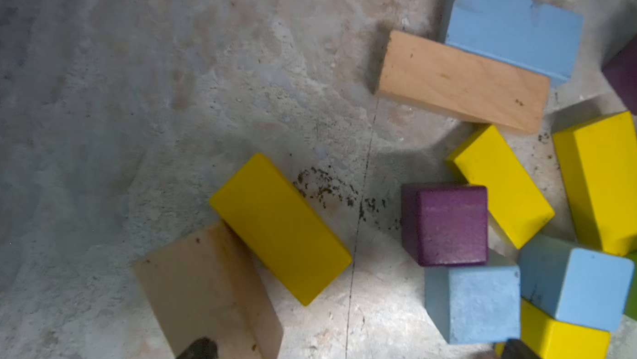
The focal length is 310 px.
Query: how far is the purple wooden cube at (444, 226) in front of gripper along the direction its pointing
[inches]
Result: About 1.5 inches.
Query: To center the gripper on the purple wooden cube at (444, 226), go left or right?
Result: Right.
